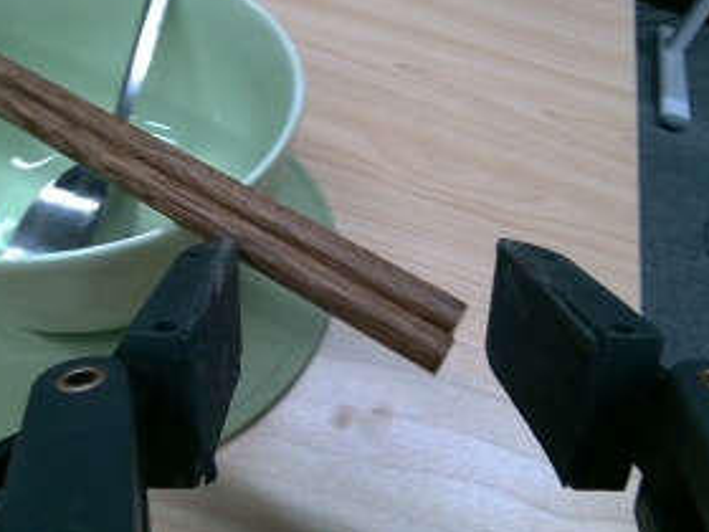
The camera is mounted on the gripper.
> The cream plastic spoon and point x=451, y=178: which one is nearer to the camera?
not in this picture
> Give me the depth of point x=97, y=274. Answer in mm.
108 mm
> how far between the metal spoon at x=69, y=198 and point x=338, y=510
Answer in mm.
117 mm
